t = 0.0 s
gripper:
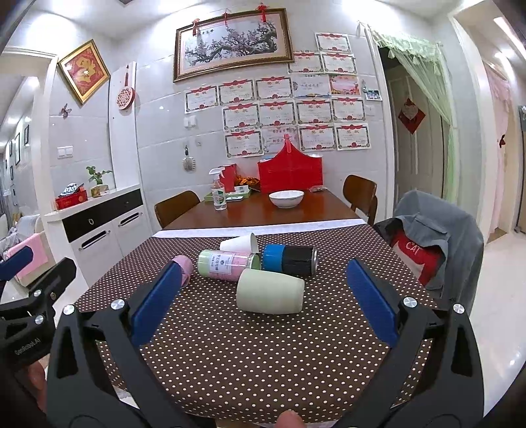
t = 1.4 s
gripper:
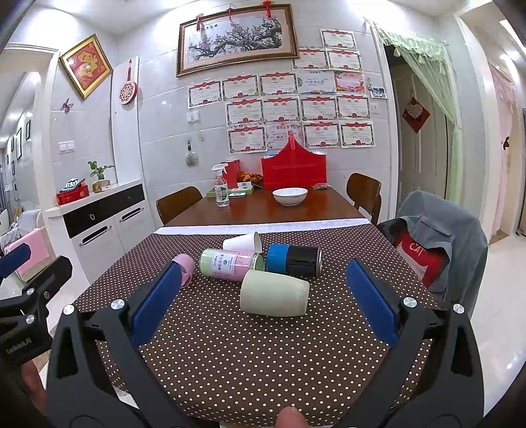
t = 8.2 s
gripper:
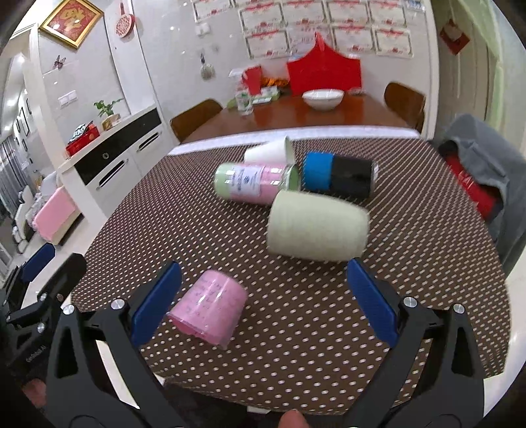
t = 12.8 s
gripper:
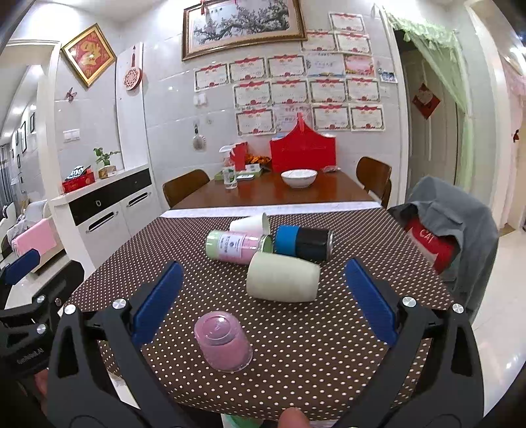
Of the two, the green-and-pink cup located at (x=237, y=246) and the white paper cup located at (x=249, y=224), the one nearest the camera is the green-and-pink cup.
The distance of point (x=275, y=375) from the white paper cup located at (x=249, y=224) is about 33.9 cm.
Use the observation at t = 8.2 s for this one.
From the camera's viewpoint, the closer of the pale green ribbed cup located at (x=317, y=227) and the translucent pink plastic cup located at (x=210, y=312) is the translucent pink plastic cup.
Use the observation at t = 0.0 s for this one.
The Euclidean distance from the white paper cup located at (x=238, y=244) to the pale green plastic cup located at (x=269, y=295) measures 21.4 cm.
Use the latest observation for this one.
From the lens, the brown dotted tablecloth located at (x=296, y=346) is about 22.3 cm away.
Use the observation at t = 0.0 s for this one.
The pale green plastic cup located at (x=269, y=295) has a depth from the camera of 29.8 cm.
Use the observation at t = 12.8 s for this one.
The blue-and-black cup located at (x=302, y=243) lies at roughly 38.9 cm from the camera.
